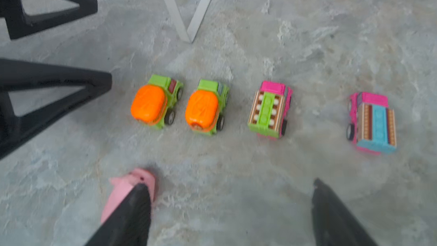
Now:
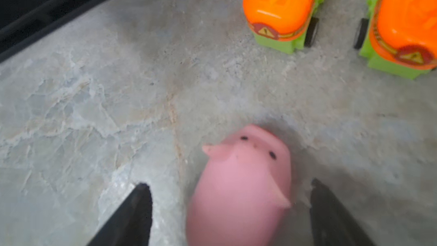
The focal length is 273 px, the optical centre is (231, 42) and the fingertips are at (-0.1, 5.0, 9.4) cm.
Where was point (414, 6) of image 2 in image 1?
[195, 106]
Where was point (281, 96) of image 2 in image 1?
[156, 152]
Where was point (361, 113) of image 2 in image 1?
[192, 155]
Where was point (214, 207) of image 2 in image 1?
[110, 209]
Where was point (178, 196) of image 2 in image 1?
[99, 213]
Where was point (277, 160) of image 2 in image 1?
[144, 180]
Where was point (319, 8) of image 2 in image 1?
[174, 105]
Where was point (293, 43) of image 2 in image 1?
[158, 125]
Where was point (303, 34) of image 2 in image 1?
[162, 120]
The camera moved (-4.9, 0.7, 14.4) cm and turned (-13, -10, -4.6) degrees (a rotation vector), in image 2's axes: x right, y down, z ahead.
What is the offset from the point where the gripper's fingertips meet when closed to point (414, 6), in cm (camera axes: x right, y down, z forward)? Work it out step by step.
In image 1: (195, 106)
Lens distortion: small
Without the rotation = (195, 106) rotated by (13, 10, 4.6) degrees = (241, 41)
Disparity in x = 241 - 414 = -173 px
Pixels from centre = 241 - 231 = 10 px
Depth = (focal length * move right - pixels from centre * move ahead) / disparity = (273 * (-4.9) - 10 * 14.4) / (-173) = (-1337.7 - 144) / (-173) = -1481.7 / (-173) = 8.6 cm
Right of the camera = (x - centre x) * depth / focal length = (414 - 231) * 8.6 / 273 = 5.8 cm
Down from the camera = (y - centre y) * depth / focal length = (6 - 42) * 8.6 / 273 = -1.1 cm
From the fingertips = (right, down, depth) - fingertips = (5.8, -1.1, 8.6) - (-0.1, 5.0, 9.4) = (5.9, -6.1, -0.8) cm
Between the fingers? no
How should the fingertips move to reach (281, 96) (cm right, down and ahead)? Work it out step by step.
In image 1: (156, 152)
Lens distortion: small
Without the rotation = (156, 152) rotated by (13, 10, 4.6) degrees = (203, 79)
Disparity in x = 203 - 281 = -78 px
Pixels from centre = 203 - 231 = -28 px
Depth = (focal length * move right - pixels from centre * move ahead) / disparity = (273 * (-4.9) - (-28) * 14.4) / (-78) = (-1337.7 - (-403.2)) / (-78) = -934.5 / (-78) = 12.0 cm
Right of the camera ~ 2.2 cm
Down from the camera ~ 2.2 cm
From the fingertips = (right, down, depth) - fingertips = (2.2, 2.2, 12.0) - (-0.1, 5.0, 9.4) = (2.3, -2.8, 2.6) cm
Between the fingers? no
